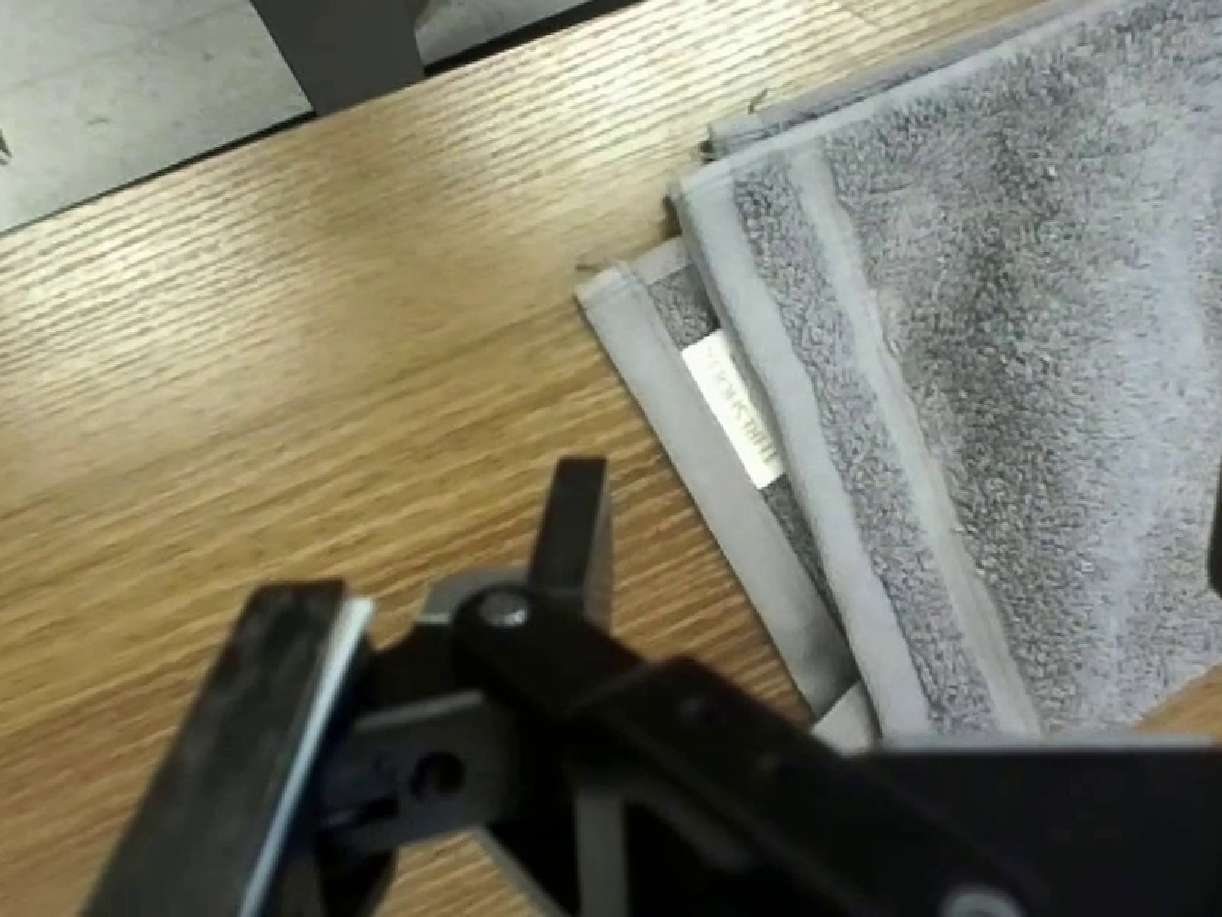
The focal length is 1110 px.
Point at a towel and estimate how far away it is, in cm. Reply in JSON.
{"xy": [1064, 327], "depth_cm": 26.9}
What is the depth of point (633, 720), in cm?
8.9
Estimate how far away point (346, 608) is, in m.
0.111
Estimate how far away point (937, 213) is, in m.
0.272
